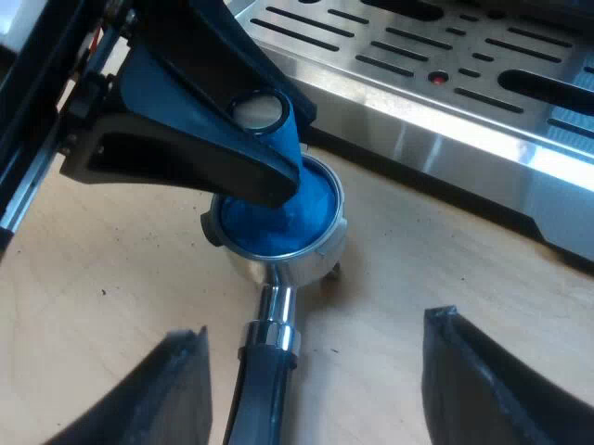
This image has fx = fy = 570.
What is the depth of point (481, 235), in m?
0.31
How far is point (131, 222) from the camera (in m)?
0.34
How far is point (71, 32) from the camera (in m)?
0.15
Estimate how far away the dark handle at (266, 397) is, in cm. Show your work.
True size: about 2.0 cm
Endpoints: (234, 392), (284, 401)
Size in the image = sqrt((284 - 234)^2 + (401 - 392)^2) = 51 px
Distance = focal length * true size / size in the image = 570 * 2.0 / 51 = 22.4 cm
